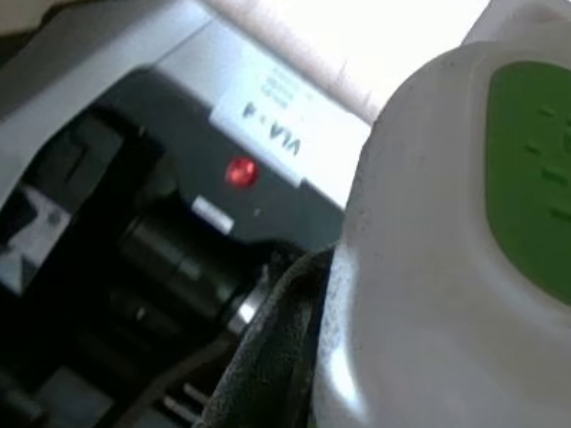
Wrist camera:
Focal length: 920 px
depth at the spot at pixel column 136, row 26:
923 millimeters.
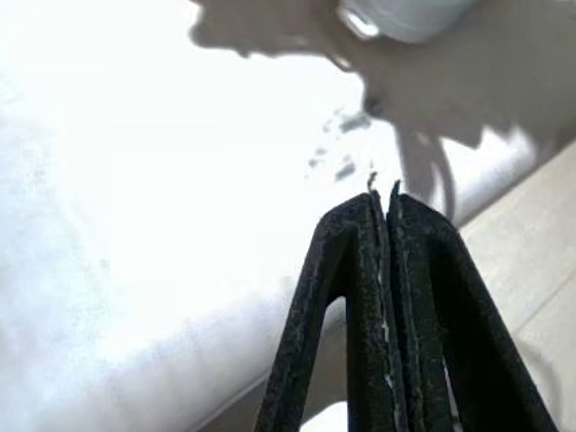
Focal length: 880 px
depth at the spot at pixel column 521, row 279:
1210 millimeters.
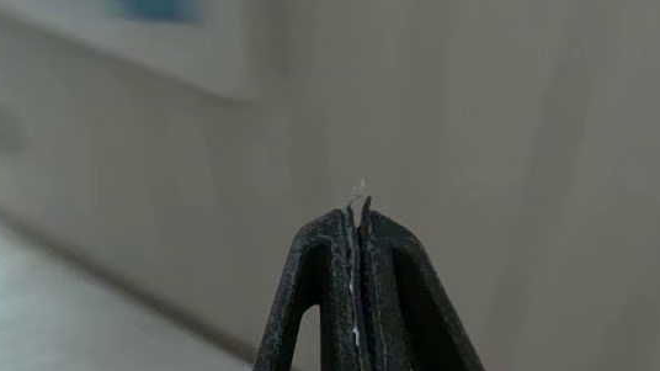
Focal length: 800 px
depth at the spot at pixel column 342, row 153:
873 millimeters.
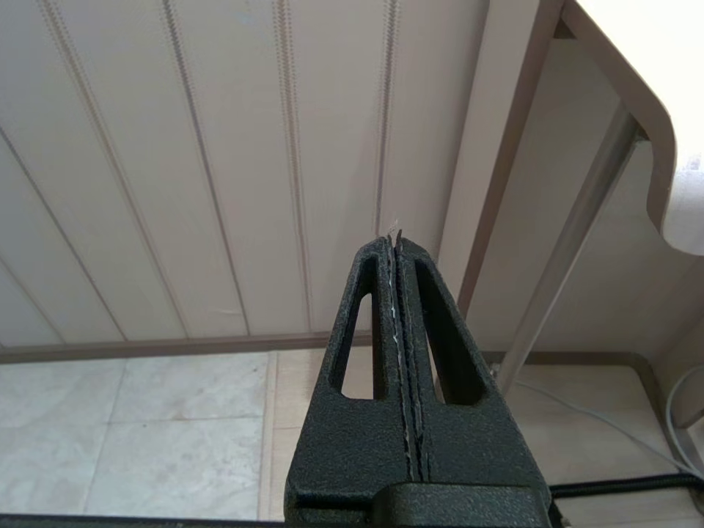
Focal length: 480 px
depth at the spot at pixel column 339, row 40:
558 millimeters.
